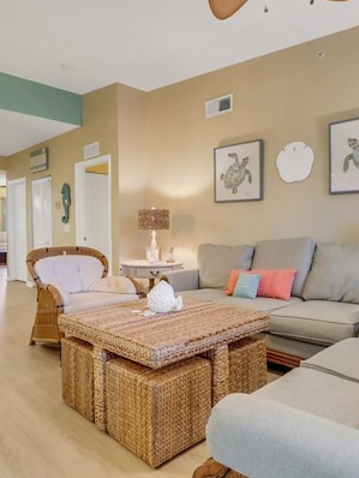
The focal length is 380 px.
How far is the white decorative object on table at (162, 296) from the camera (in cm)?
237.9
